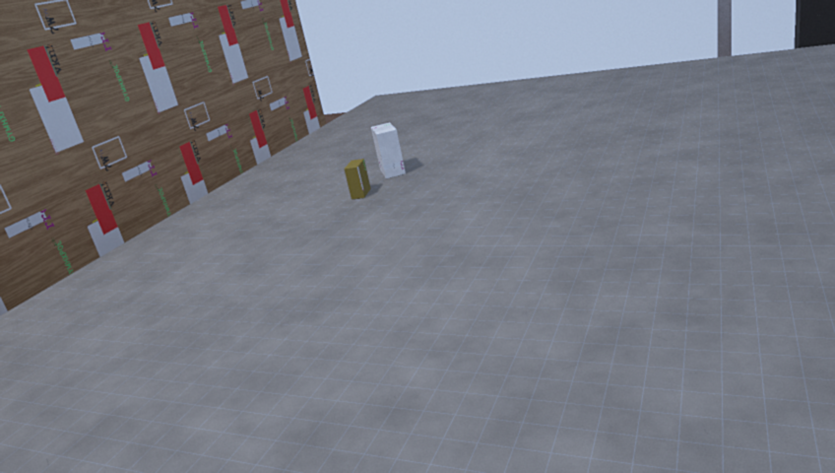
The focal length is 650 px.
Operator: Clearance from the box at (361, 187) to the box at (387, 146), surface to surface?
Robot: about 4.4 cm
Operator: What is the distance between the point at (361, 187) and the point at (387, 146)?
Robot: about 9.5 cm
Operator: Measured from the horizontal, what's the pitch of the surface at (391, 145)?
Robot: about 90°
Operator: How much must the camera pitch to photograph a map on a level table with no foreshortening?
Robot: about 67°
